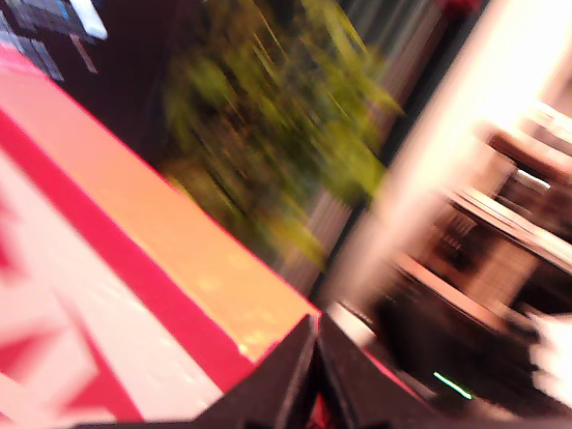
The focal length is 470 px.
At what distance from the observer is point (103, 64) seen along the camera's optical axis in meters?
0.426

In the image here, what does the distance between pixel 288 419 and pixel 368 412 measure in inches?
0.58

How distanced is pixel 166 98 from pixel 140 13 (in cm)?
8.5

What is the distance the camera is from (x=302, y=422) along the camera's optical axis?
10.1cm

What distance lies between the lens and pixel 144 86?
1.528 ft

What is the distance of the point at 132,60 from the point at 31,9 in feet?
0.308

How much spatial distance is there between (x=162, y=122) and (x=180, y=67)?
0.059 meters

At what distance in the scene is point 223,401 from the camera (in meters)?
0.085

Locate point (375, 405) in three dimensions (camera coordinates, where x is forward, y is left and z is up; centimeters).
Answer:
(8.1, -1.6, -3.4)

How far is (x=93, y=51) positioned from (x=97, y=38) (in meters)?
0.011

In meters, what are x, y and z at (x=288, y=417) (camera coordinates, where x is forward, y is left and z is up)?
(0.084, 0.000, -0.037)

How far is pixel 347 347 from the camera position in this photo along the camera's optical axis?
0.348 ft

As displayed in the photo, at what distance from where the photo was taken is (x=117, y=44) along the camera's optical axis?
0.428m

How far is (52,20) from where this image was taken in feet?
1.243

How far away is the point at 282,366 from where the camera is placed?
98 millimetres

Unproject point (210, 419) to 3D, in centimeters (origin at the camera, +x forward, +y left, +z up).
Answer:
(7.9, 1.3, -3.5)

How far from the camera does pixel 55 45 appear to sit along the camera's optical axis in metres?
0.389
